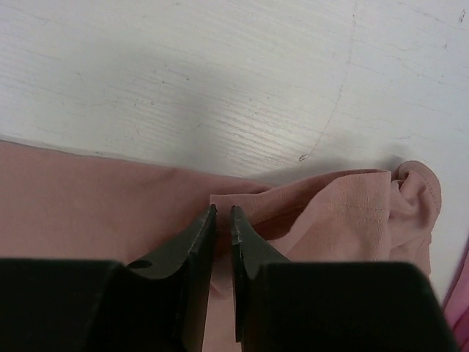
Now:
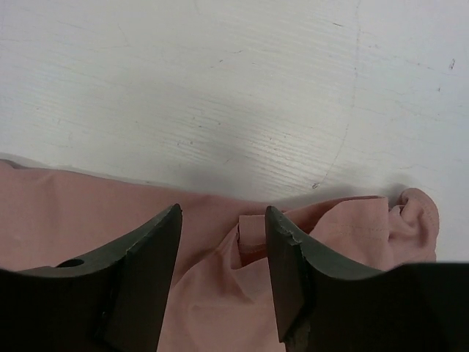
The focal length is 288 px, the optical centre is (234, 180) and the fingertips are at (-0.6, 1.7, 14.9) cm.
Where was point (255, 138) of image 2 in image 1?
[232, 100]
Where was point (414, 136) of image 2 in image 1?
[414, 100]
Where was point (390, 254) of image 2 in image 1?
[389, 236]
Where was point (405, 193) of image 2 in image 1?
[404, 166]
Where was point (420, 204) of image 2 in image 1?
[422, 179]
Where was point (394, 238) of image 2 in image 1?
[392, 218]
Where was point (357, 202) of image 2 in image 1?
[355, 178]
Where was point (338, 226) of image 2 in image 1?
[331, 205]
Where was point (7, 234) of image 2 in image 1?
out of view
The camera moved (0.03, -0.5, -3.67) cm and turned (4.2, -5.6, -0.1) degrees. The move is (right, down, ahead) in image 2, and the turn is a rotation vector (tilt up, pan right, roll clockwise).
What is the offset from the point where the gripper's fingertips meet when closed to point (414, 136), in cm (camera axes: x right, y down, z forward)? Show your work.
In image 1: (414, 100)
Lens distortion: small
With the camera's turn undone = (414, 100) rotated by (-4.2, 5.6, 0.1) degrees = (452, 118)
Shift in x = 452 - 414 = 38 px
Pixels from centre = 452 - 234 = 218 px
Depth = (focal length × move right - pixels from centre × move ahead) / shift = (288 × 0.03 - 218 × (-3.67)) / 38 = (8.64 - (-800.06)) / 38 = 808.7 / 38 = 21.3 cm
Right of the camera ≈ 13.5 cm
Down from the camera ≈ -3.3 cm
Offset = (right, down, depth) - fingertips = (13.5, -3.3, 21.3) - (-0.6, 1.7, 14.9) = (14.1, -5.0, 6.4) cm
Between the fingers? no
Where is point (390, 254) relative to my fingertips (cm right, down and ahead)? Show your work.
In image 1: (389, 236)
Lens distortion: small
With the camera's turn undone = (389, 236) rotated by (-4.2, 5.6, 0.1) degrees = (431, 263)
Shift in x = 431 - 390 = 41 px
Pixels from centre = 431 - 234 = 197 px
Depth = (focal length × move right - pixels from centre × move ahead) / shift = (288 × 0.03 - 197 × (-3.67)) / 41 = (8.64 - (-722.99)) / 41 = 731.63 / 41 = 17.8 cm
Right of the camera = (x - centre x) × depth / focal length = (390 - 234) × 17.8 / 288 = 9.6 cm
Down from the camera = (y - centre y) × depth / focal length = (254 - 180) × 17.8 / 288 = 4.6 cm
Offset = (right, down, depth) - fingertips = (9.6, 4.6, 17.8) - (-0.6, 1.7, 14.9) = (10.2, 2.9, 2.9) cm
Between the fingers? no
